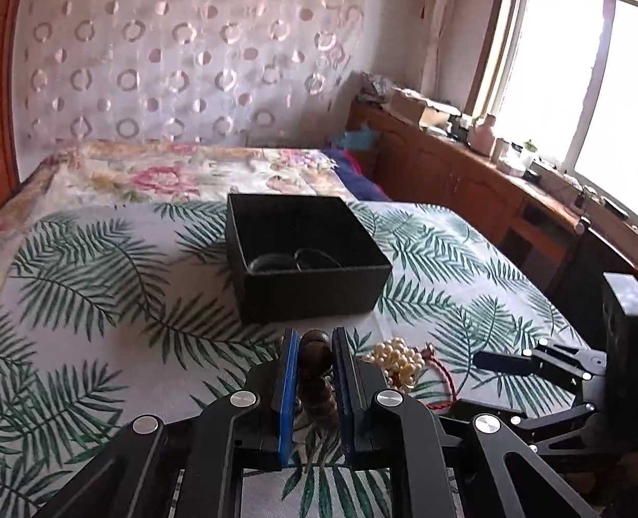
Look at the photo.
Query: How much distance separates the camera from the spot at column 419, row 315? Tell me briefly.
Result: 0.31m, roughly.
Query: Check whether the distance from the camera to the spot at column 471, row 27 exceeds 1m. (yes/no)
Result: Yes
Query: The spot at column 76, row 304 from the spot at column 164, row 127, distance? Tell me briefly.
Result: That's roughly 1.95m.
